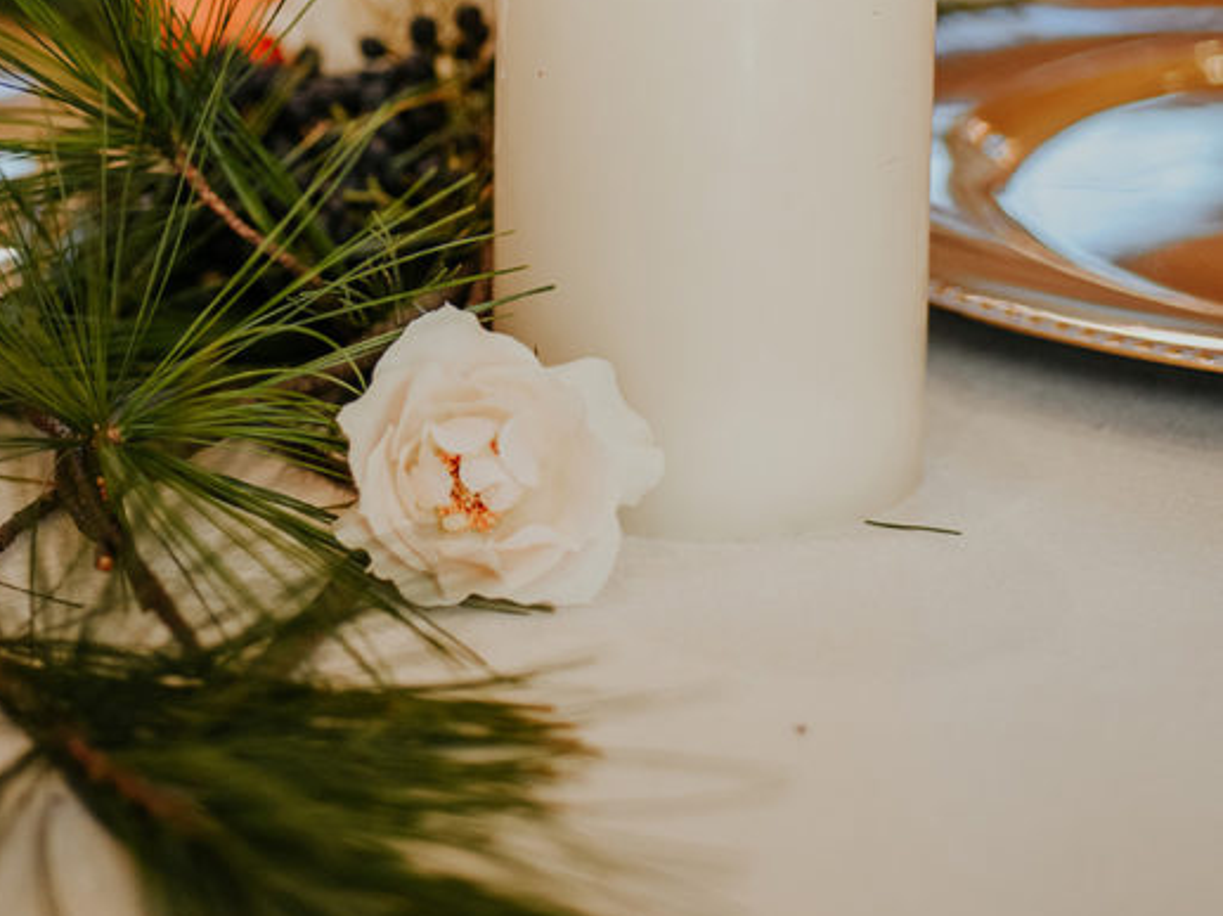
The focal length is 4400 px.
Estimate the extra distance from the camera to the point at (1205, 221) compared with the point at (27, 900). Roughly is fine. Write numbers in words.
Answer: nine inches
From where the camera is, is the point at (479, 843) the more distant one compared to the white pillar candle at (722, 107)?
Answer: nope
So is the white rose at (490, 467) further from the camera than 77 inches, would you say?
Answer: nope
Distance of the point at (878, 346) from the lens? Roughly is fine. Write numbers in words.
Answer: thirty-four inches
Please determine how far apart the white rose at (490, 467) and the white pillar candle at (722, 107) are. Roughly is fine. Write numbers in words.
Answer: three inches
